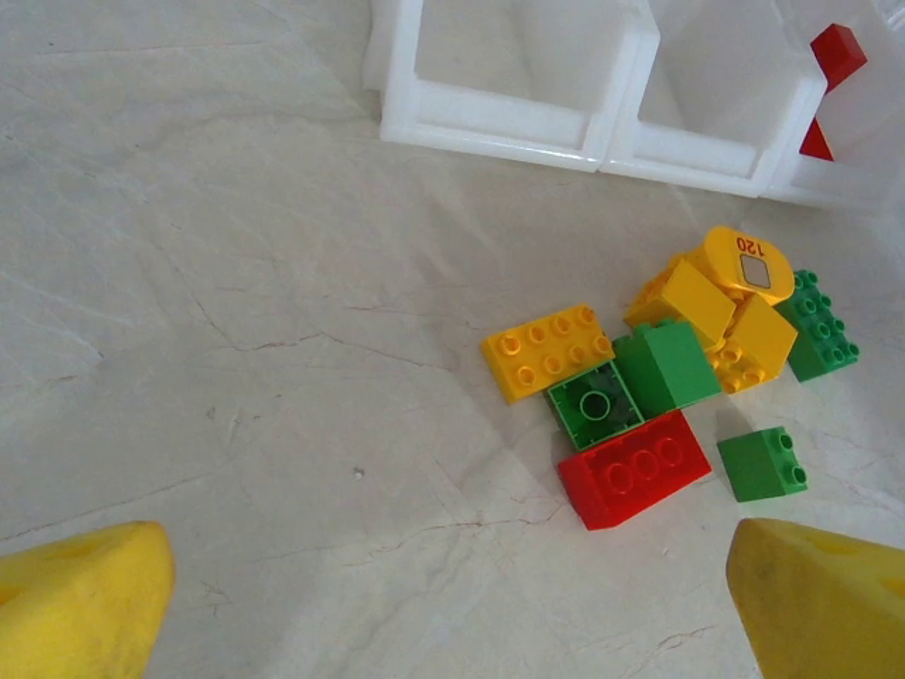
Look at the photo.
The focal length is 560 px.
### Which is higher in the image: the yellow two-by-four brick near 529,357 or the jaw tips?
the yellow two-by-four brick near 529,357

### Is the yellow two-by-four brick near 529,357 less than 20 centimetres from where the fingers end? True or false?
true

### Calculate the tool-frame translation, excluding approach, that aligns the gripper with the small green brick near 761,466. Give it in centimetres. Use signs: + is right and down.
[15.3, 9.9]

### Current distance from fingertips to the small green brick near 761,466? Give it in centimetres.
23.3

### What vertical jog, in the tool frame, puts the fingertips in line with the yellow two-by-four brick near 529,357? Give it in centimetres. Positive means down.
4.6

